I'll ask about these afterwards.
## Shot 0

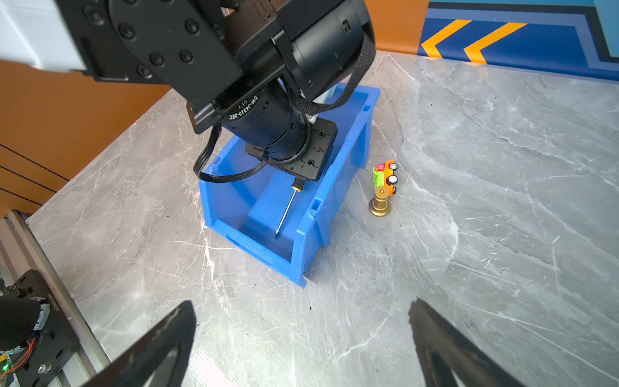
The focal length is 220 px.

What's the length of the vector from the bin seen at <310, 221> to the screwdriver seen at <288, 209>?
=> approx. 13.8 cm
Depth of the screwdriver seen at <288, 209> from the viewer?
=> approx. 34.3 cm
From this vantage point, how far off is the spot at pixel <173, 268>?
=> approx. 33.5 cm
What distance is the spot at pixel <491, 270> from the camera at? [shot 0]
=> approx. 25.2 cm
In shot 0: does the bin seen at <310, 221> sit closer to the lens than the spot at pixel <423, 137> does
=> yes
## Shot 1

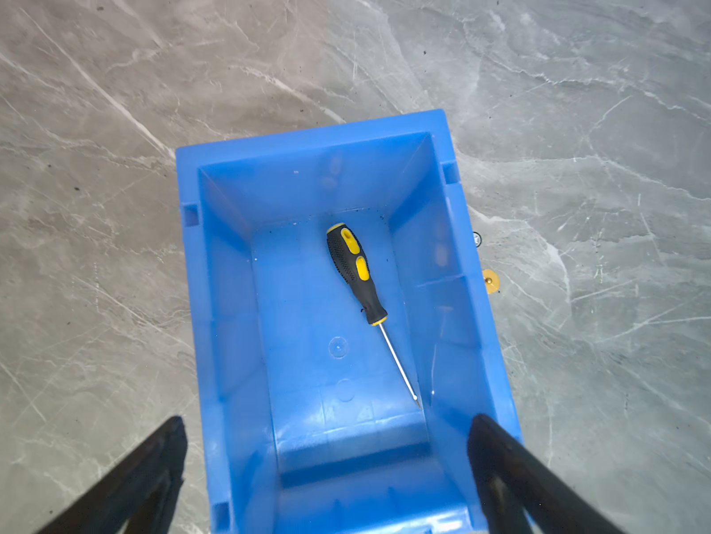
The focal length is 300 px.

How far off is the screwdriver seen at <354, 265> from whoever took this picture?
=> approx. 24.8 cm
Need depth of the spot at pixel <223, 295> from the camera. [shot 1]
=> approx. 17.2 cm
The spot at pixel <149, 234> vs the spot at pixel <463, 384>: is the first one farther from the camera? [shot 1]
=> yes
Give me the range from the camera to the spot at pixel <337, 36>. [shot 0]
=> approx. 14.0 cm
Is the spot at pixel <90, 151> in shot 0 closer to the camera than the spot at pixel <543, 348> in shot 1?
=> no
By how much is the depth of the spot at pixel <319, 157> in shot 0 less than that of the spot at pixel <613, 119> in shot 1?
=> 8.2 cm
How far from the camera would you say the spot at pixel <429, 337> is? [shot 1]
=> approx. 22.8 cm
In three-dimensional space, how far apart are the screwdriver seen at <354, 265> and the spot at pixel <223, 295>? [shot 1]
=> approx. 11.0 cm
